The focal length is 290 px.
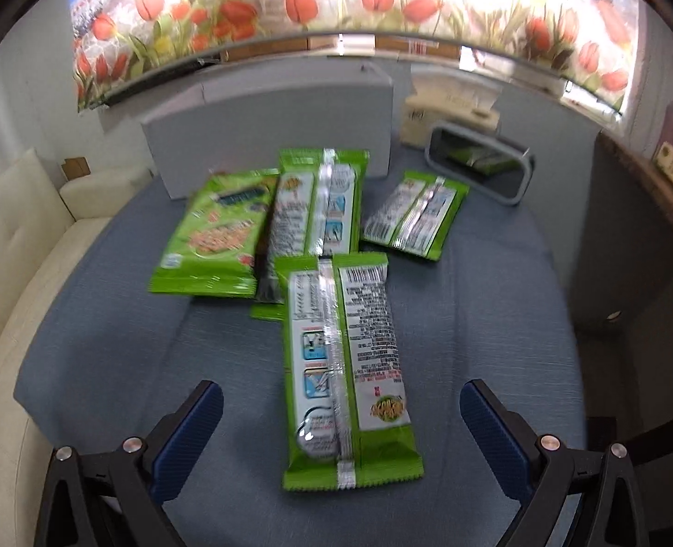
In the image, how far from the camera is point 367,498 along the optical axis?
0.12m

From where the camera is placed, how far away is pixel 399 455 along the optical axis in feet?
0.43

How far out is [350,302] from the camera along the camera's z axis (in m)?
0.17

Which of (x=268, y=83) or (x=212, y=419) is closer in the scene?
(x=212, y=419)

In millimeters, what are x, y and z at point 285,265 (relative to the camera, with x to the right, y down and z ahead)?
(-35, -6, 194)

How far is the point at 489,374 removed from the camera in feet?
0.55

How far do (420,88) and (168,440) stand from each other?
0.46 meters

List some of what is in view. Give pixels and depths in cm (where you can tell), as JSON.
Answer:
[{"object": "grey framed mirror", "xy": [481, 168]}, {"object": "back-up packet", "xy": [319, 201], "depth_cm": 21.6}, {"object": "front-up packet", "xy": [212, 233], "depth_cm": 19.5}, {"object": "tissue box", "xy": [447, 115], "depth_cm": 32.6}]

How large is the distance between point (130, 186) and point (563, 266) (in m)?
1.35

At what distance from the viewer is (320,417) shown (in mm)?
139

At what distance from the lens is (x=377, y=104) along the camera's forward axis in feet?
0.85

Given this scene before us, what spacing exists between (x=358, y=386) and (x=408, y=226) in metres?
0.14

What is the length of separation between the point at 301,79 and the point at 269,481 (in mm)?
513

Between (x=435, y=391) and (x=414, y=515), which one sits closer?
(x=414, y=515)

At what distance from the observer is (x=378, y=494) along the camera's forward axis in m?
0.12

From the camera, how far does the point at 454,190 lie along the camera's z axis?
0.926 feet

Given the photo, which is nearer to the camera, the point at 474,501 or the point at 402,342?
the point at 474,501

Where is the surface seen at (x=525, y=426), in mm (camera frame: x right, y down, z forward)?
(60, 46, 65)
